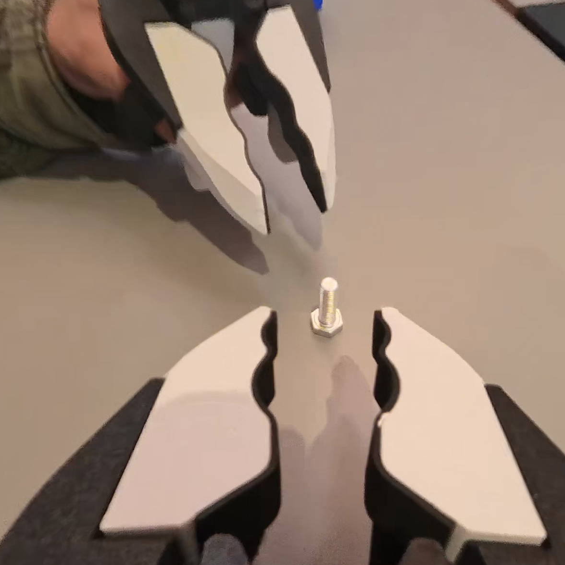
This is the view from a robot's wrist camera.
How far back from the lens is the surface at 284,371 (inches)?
Around 7.9 inches
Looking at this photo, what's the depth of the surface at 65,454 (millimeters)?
Around 185 millimeters
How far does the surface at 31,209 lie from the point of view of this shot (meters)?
Around 0.290 meters
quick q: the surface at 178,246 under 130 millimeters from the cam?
No
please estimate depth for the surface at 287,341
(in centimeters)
Around 21.3 centimeters
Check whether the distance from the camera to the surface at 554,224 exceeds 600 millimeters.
No
